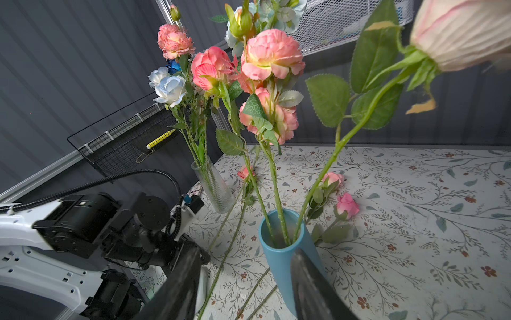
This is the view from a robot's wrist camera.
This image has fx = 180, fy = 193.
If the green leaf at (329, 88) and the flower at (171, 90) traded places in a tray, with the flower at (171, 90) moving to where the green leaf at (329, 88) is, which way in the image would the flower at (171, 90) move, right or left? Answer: right
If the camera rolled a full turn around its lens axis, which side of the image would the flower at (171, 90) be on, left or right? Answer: left
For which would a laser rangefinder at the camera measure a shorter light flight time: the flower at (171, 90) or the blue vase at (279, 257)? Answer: the blue vase
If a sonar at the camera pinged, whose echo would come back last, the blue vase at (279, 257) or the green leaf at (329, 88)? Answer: the blue vase
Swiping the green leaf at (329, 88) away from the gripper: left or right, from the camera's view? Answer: right
